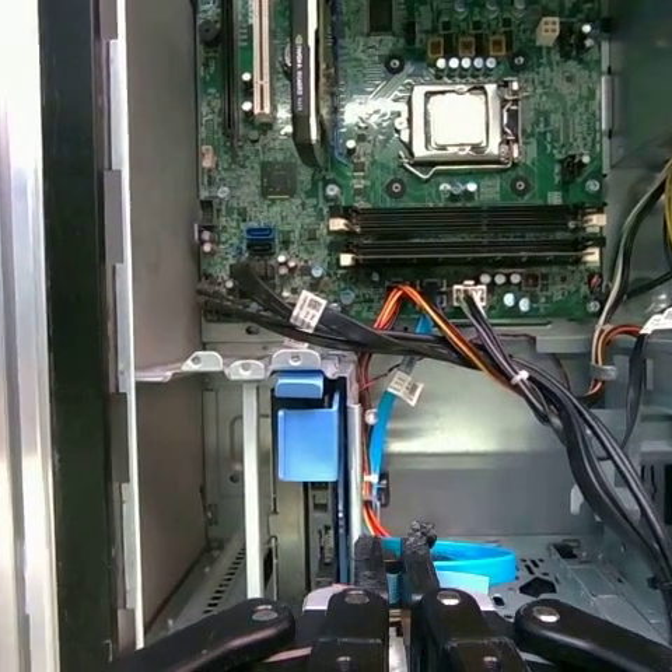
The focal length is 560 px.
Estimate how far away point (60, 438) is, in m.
0.184
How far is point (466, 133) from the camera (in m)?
0.328
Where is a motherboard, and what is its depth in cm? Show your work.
Location: (391, 143)
Edges: (200, 161), (601, 161)
Size in pixels = 601 - 200 = 401 px
Real size ≈ 24.1 cm
Depth = focal length * real size / size in pixels = 560 * 24.1 / 401 = 33.7 cm
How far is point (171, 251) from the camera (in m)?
0.286
